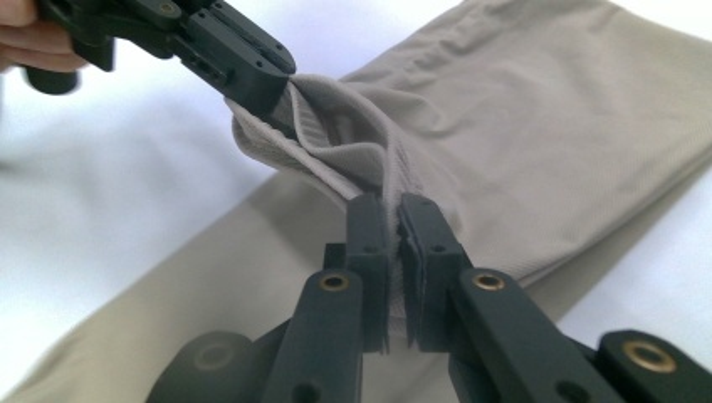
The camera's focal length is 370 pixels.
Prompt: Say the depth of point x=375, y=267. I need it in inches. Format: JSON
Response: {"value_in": 3.0}

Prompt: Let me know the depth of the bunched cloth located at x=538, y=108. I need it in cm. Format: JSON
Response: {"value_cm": 21.0}

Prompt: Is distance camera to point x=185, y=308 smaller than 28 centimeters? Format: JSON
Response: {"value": true}

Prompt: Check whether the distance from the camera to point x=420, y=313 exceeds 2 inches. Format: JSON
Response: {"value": true}

